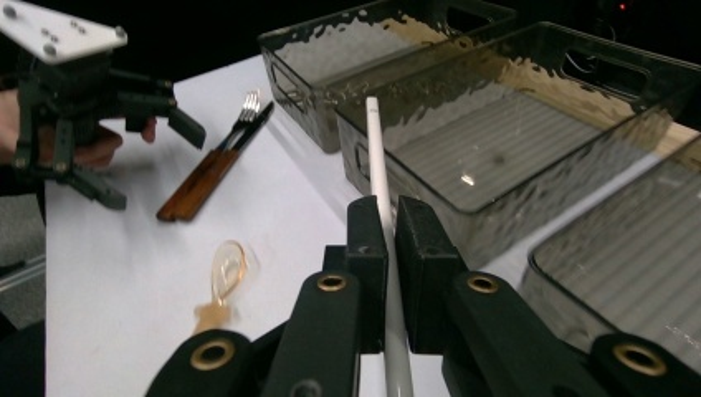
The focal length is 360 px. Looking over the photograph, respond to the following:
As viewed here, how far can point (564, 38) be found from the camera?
14.24 inches

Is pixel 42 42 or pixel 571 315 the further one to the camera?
pixel 42 42

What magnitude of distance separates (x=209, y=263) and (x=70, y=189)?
0.213m

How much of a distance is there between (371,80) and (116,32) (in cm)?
21.1

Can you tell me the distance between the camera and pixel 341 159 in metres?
0.364

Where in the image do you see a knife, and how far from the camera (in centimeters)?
[215,162], 36.9 centimeters

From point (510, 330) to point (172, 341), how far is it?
0.253 metres

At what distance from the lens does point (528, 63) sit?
15.82 inches

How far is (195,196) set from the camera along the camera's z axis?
334mm

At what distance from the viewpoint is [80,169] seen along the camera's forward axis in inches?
10.67

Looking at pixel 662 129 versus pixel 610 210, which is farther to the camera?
pixel 662 129

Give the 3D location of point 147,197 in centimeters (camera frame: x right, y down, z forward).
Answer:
(-20.1, -0.1, 35.6)

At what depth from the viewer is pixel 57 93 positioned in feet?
0.911

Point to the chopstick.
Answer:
[376, 157]

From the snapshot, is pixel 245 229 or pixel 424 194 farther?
pixel 245 229

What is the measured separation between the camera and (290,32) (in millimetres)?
429

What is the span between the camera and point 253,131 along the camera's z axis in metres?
0.412

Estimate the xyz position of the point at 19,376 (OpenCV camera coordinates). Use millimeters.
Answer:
(-279, 149, 302)

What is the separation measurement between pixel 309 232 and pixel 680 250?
0.274 meters
